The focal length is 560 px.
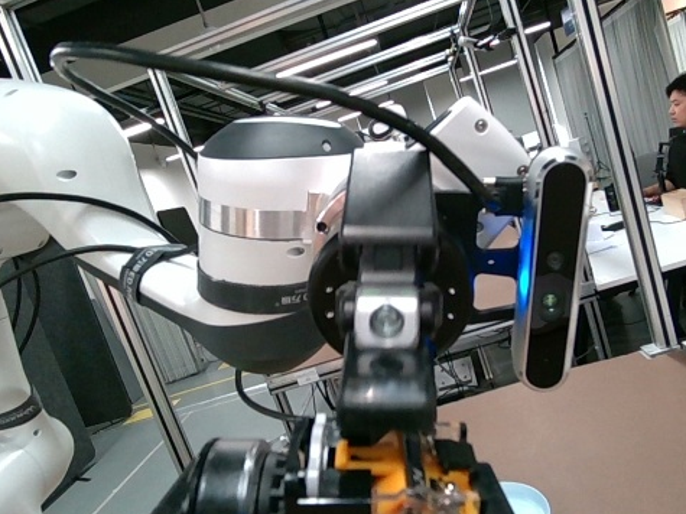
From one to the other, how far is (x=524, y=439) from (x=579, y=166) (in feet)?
3.036

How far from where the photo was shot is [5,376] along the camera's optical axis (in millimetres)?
640

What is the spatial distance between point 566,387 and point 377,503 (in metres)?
1.158

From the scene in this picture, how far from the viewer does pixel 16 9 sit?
1.333 meters

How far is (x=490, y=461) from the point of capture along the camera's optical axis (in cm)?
98.1

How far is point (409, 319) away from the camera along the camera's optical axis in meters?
0.140

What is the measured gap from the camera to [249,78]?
0.201m

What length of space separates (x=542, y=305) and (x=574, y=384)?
1056 mm

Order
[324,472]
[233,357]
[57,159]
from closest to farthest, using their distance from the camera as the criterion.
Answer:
[324,472] → [233,357] → [57,159]

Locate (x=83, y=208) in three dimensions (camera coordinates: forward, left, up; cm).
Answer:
(44.7, 20.0, 3.7)

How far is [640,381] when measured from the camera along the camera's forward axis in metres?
1.062

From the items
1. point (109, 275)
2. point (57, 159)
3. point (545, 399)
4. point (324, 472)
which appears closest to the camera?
point (324, 472)

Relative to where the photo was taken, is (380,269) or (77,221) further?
(77,221)

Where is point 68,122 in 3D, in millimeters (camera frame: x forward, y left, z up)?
(468, 219, 108)

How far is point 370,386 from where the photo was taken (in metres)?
0.135

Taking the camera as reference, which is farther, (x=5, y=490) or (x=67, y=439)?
(x=67, y=439)

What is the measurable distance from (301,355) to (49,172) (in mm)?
261

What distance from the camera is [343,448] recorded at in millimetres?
130

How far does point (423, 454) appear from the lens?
13.1 centimetres

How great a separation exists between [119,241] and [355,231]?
0.309m

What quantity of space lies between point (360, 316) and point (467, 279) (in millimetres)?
80

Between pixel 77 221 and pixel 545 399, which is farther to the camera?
pixel 545 399

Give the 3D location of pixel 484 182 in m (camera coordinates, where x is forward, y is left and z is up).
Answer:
(0.218, -0.056, 0.029)
